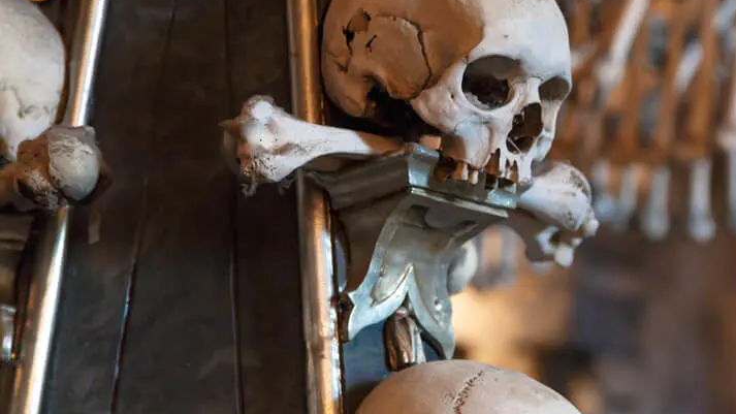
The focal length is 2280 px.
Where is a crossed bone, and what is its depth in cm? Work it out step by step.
Pixel: (338, 149)
Opposite edges: (223, 127), (598, 223)
Span in the image = √((598 - 223)² + (223 - 127)²) = 387 px
Physical span ≈ 25.1 cm
Distance from the camera = focal length · physical span / span in the image = 2280 · 25.1 / 387 = 147.9 cm
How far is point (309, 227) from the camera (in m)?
1.521
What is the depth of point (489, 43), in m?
1.470
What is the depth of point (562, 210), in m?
1.584
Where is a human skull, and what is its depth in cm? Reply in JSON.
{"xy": [450, 51], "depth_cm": 148.5}
